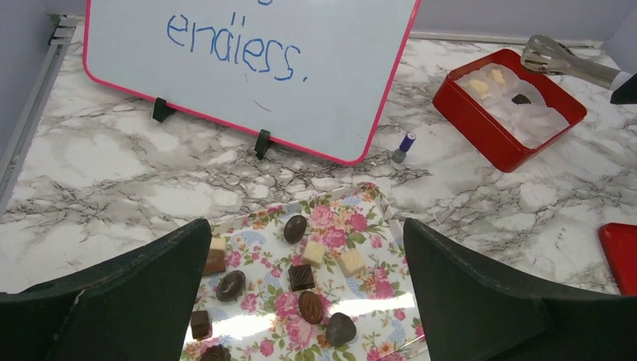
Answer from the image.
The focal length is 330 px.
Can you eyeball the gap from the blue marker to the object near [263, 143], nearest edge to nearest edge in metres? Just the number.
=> 0.180
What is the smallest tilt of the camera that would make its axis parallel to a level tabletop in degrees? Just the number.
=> 58
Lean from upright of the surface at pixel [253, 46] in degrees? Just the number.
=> 41
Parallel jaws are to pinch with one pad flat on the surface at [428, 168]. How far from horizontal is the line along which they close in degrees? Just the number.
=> 90
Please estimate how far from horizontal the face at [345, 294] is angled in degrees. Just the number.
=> 1
